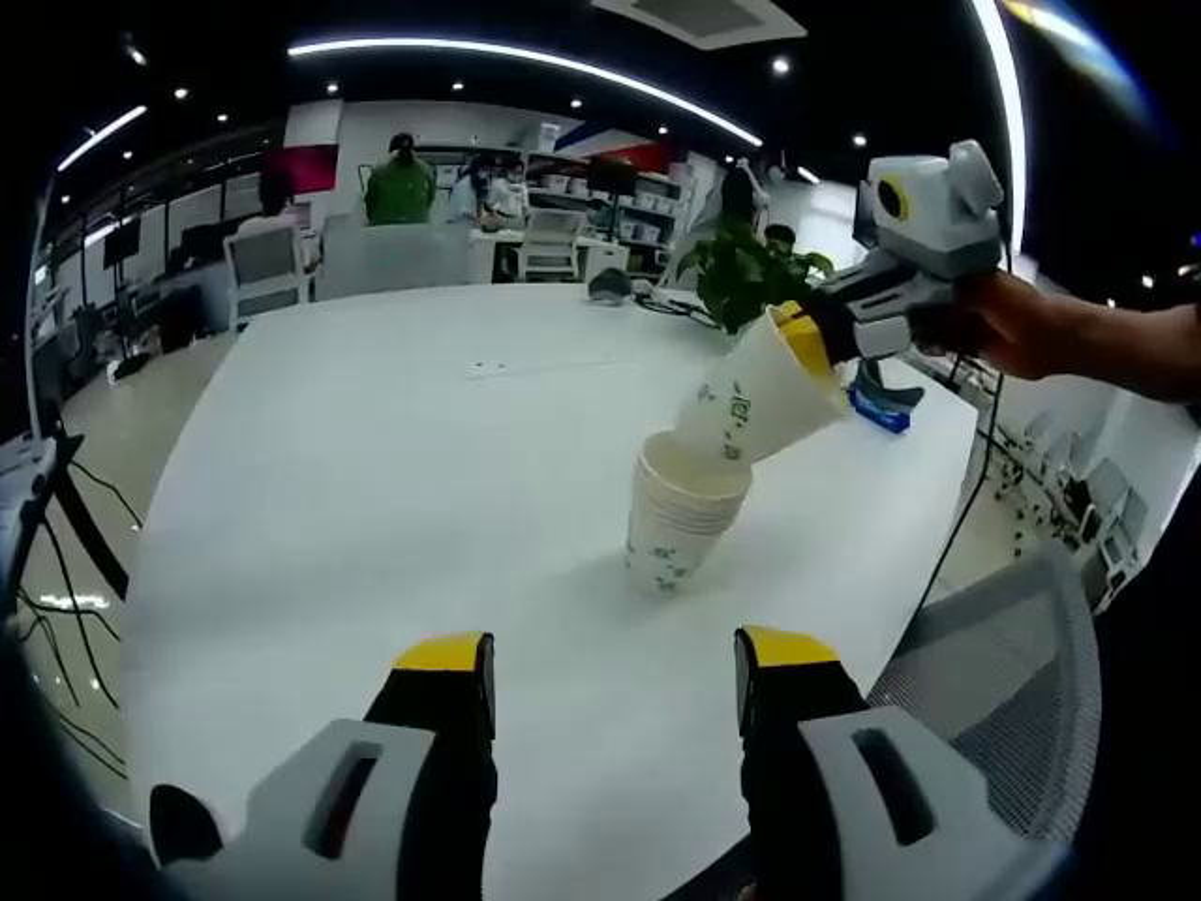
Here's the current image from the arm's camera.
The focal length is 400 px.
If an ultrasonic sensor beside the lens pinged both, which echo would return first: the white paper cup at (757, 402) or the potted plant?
the white paper cup
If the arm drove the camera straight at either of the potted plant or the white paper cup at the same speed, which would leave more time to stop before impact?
the potted plant
